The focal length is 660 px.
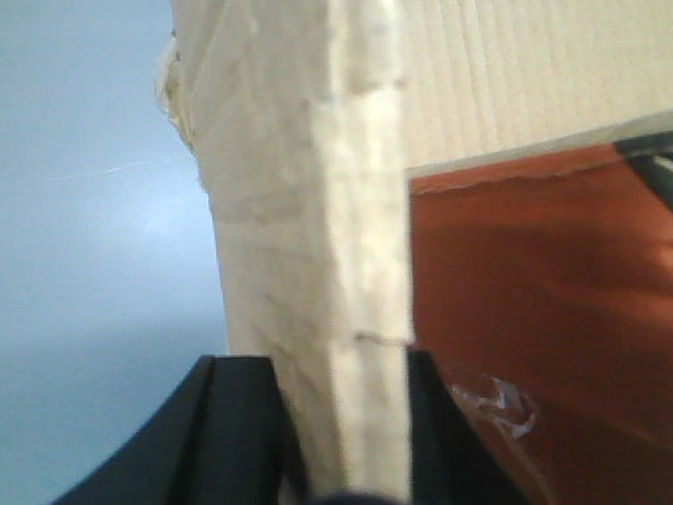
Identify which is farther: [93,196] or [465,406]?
[93,196]

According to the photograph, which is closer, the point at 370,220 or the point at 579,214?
the point at 370,220

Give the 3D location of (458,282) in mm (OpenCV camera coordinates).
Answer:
(43, 10, 234)

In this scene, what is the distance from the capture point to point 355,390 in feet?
0.274

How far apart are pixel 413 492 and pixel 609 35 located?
277mm

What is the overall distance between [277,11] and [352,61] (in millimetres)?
25

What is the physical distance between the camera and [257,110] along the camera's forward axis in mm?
114

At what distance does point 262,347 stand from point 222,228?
0.223 ft

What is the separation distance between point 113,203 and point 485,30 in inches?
34.74

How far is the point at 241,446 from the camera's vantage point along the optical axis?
9.2 cm

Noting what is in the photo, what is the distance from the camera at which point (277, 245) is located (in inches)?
4.58

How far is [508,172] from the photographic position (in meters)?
0.181

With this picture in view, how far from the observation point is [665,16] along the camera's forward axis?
306mm

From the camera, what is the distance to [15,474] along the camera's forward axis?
1.027m

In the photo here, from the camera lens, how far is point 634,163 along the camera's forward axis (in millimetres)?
136

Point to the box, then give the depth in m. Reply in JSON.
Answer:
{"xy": [319, 183], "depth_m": 0.086}

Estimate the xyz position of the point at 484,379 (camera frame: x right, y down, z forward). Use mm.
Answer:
(54, 46, 248)

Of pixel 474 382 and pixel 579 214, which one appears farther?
pixel 474 382
